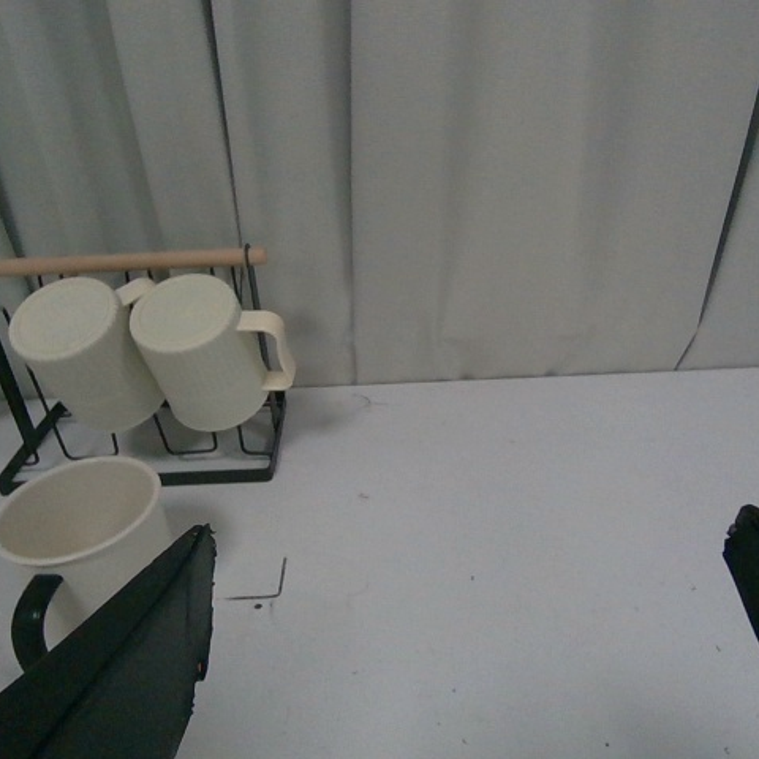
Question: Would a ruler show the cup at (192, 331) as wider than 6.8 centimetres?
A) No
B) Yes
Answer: B

